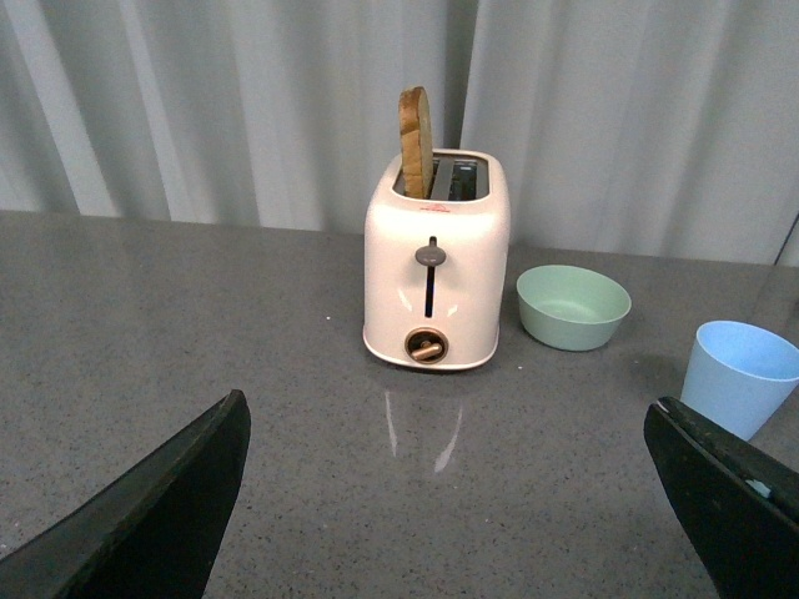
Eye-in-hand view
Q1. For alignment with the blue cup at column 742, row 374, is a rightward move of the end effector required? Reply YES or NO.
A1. YES

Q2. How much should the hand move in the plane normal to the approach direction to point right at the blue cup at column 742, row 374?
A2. 25.1cm to the right / 16.2cm down

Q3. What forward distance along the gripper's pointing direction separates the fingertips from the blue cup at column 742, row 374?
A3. About 21.9cm

